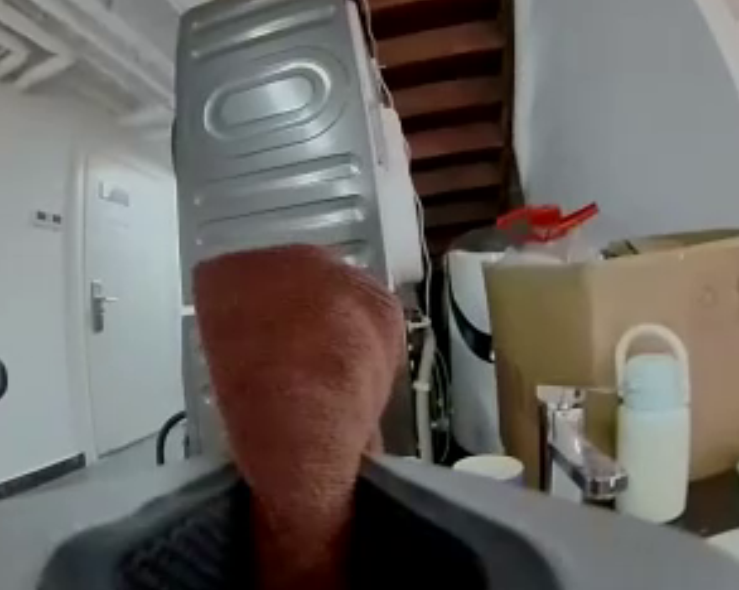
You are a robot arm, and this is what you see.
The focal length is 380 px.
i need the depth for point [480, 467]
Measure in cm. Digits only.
40.6
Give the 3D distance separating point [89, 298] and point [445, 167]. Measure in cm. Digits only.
243.3
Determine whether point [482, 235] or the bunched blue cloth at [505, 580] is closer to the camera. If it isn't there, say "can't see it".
can't see it
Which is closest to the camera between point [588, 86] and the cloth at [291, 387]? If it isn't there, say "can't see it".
cloth at [291, 387]
